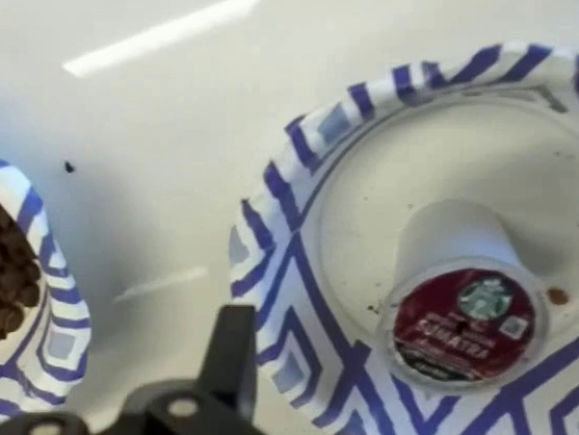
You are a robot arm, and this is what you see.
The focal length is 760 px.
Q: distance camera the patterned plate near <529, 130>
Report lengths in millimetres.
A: 232 mm.
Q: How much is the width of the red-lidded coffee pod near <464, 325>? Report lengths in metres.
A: 0.045 m.
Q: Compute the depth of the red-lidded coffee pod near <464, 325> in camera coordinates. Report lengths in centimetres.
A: 21.7 cm.
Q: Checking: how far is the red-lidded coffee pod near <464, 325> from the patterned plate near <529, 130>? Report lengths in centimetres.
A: 6.4 cm.
